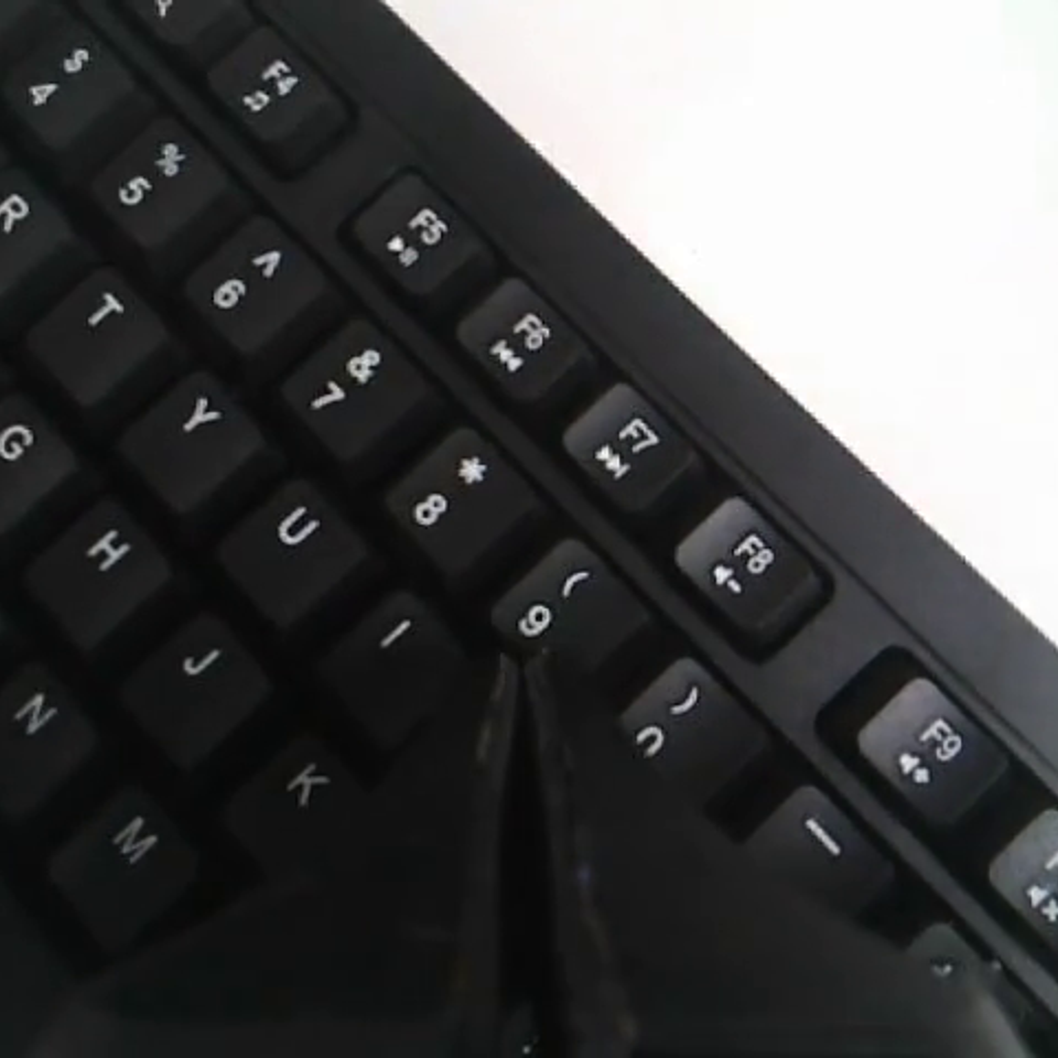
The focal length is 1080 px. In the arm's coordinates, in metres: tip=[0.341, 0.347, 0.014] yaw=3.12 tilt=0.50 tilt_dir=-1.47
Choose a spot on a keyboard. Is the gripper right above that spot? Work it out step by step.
Keyboard: pixel (89, 331)
Going straight down, the gripper lands at: (520, 783)
Error right in the image ≈ -0.055 m
Error up in the image ≈ 0.054 m
Image right, in the arm's axes = (cos(yaw), sin(yaw)) = (cos(3.12), sin(3.12)) = (-1.000, 0.022)
Image up, in the arm's axes = (-sin(yaw), cos(yaw)) = (-0.022, -1.000)
Move = error right × image right + error up × image up = -0.055 × (-1.000, 0.022) + 0.054 × (-0.022, -1.000) = (0.054, -0.055) m
Target = tip + move = (0.341, 0.347) + (0.054, -0.055) = (0.395, 0.292) m
Distance to move = √(0.054² + (-0.055)²) = 0.077 m
Lined up (within 0.02 m)? 0.077 ≥ 0.02, so no
